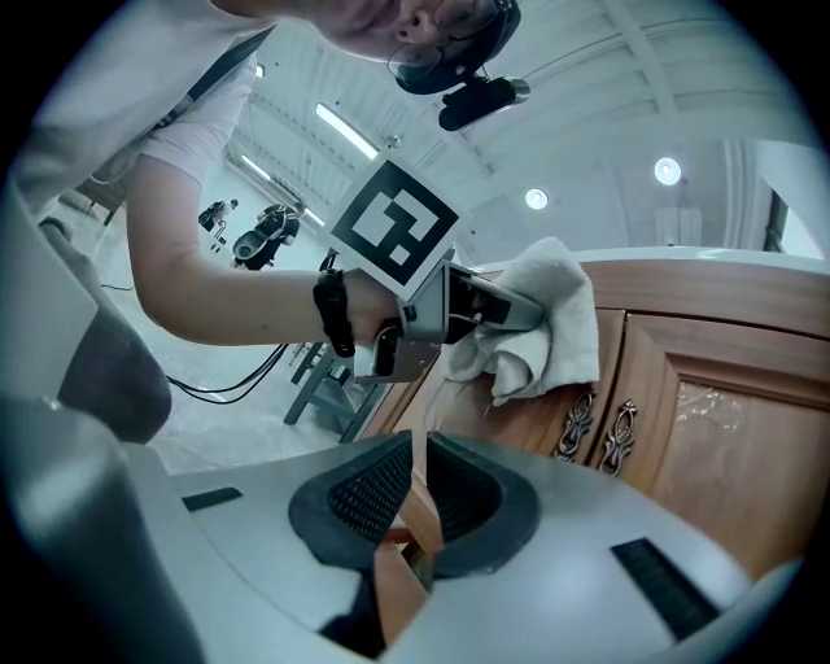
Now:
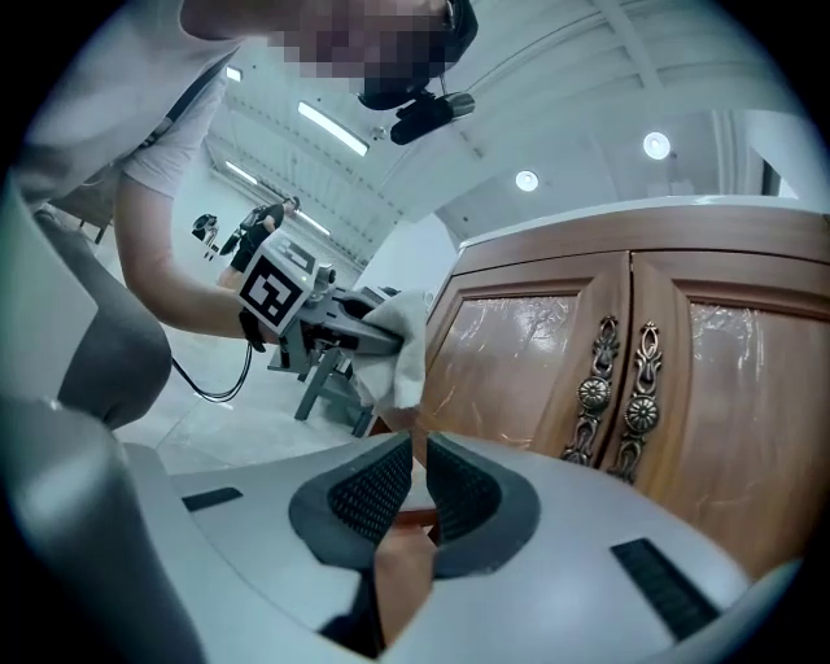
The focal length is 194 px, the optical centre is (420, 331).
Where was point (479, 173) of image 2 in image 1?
[489, 188]
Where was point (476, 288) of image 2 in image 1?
hidden
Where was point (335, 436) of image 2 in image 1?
[323, 442]
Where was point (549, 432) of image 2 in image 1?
hidden
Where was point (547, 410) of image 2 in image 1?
hidden
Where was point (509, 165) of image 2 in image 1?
[519, 183]
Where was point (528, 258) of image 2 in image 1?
hidden
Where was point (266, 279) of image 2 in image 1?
moved
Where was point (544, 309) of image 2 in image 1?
hidden
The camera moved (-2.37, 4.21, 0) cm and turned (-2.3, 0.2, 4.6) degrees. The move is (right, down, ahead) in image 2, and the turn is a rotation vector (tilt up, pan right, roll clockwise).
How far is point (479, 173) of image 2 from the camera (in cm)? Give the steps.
Match in image 1: (489, 188)
Lens distortion: too large to triangulate
Depth by eye ≈ 211.9 cm
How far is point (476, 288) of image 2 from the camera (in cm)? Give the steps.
Match in image 1: hidden, so can't triangulate
Depth by eye ≈ 29.8 cm
